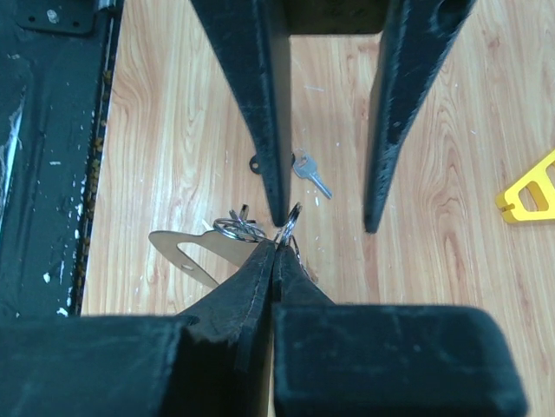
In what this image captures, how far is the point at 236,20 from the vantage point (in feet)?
0.31

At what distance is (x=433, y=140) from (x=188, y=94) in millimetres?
280

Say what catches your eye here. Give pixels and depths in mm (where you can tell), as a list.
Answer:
- keyring (240, 229)
- small wire ring (290, 222)
- loose key (310, 173): 389 mm

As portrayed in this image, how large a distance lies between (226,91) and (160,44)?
0.09m

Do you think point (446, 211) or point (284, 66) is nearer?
point (284, 66)

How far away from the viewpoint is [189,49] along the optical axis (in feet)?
1.33

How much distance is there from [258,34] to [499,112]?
1.522ft

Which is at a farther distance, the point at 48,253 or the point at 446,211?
the point at 446,211

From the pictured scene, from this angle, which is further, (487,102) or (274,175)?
(487,102)

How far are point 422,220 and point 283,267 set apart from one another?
322mm

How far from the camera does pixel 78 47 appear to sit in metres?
0.38

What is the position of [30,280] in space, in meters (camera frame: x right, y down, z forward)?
(-0.211, 0.061, 0.323)

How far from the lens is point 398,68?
0.10 meters

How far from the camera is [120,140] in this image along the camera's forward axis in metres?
0.37

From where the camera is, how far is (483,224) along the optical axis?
40.9 cm

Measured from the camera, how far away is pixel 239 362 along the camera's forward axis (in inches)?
2.40

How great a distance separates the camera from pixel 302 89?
416 millimetres

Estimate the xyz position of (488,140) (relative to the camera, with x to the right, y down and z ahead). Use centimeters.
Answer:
(25.7, -8.3, 44.0)
